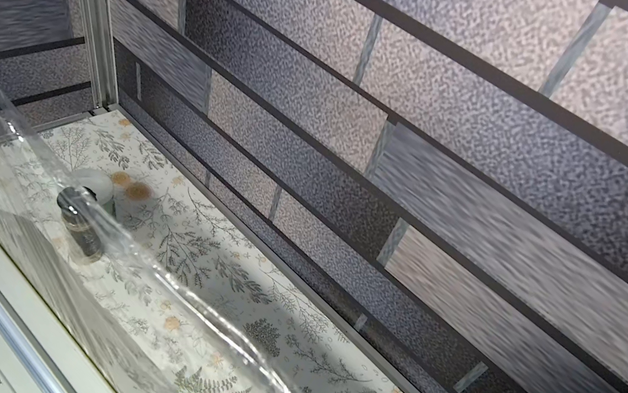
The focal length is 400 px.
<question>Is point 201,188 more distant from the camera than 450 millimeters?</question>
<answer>yep</answer>
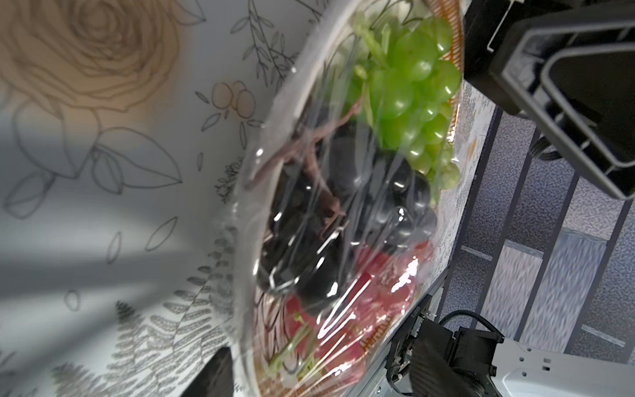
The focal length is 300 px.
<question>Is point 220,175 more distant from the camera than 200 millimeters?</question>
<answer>nope</answer>
